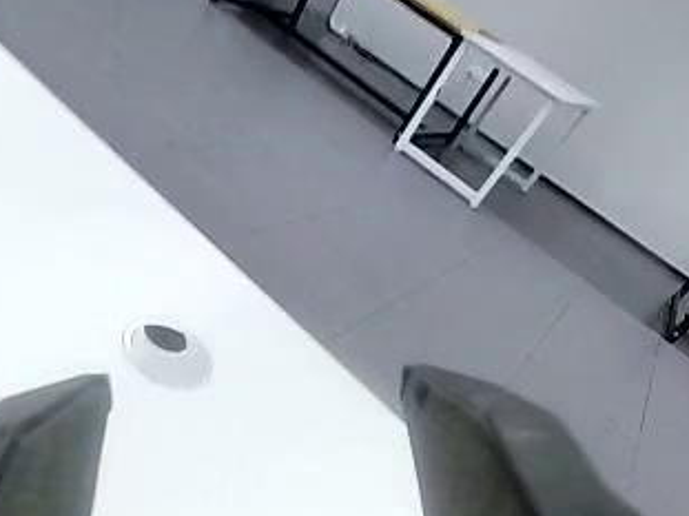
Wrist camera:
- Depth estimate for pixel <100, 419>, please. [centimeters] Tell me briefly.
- I'd estimate 9.3 cm.
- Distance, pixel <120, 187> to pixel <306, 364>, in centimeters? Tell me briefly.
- Close to 19.4 cm.
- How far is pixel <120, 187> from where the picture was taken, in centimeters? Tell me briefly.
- About 48.7 cm.
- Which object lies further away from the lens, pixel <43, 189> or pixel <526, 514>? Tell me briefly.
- Pixel <43, 189> is deeper.
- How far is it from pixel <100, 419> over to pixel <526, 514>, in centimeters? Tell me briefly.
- Straight line: 5.9 cm.
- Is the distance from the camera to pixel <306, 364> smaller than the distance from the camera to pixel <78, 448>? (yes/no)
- No
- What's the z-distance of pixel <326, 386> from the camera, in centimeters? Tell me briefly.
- About 42.4 cm from the camera.
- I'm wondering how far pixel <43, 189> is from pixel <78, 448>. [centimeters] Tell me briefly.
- Around 39.8 cm.
